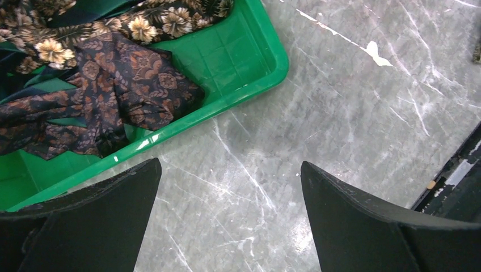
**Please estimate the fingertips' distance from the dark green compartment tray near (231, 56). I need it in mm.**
166

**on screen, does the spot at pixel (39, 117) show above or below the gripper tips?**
above

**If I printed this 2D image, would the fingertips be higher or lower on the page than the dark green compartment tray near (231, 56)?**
lower

